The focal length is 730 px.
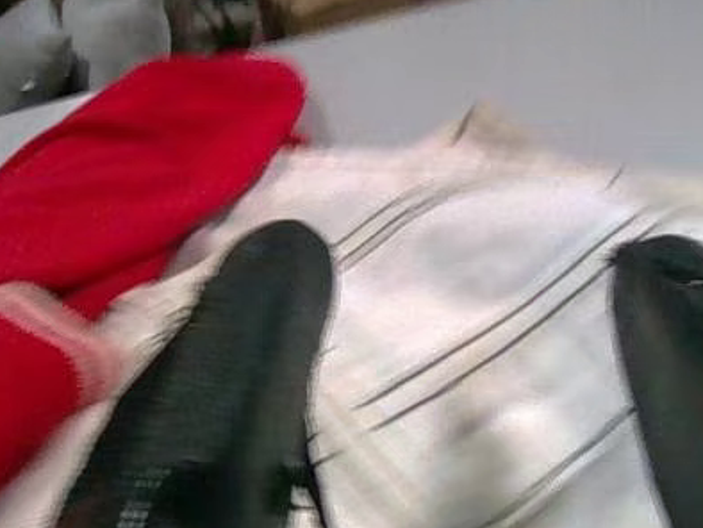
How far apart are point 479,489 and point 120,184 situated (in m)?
0.212

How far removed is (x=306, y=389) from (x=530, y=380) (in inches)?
3.78

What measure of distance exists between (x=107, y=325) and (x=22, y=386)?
0.156 ft

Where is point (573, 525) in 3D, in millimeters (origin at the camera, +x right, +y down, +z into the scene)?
(44, 52, 145)

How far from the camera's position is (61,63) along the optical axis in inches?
48.24

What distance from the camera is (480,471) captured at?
0.154 meters

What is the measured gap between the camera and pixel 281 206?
0.328 m

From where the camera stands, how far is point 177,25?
125.8cm

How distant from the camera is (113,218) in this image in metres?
0.275

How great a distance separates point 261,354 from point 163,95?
1.197ft

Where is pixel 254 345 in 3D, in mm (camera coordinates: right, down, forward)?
(-9, 8, 72)

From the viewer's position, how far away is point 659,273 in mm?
84

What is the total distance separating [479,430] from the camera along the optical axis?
0.162 m

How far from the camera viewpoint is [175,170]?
0.340m

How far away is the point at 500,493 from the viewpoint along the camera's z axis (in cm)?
14.9

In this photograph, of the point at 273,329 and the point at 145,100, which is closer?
the point at 273,329

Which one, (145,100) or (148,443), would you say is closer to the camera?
(148,443)

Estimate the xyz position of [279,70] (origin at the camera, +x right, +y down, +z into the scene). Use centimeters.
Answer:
(-4.8, -12.9, 47.3)

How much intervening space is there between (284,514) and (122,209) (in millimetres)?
228
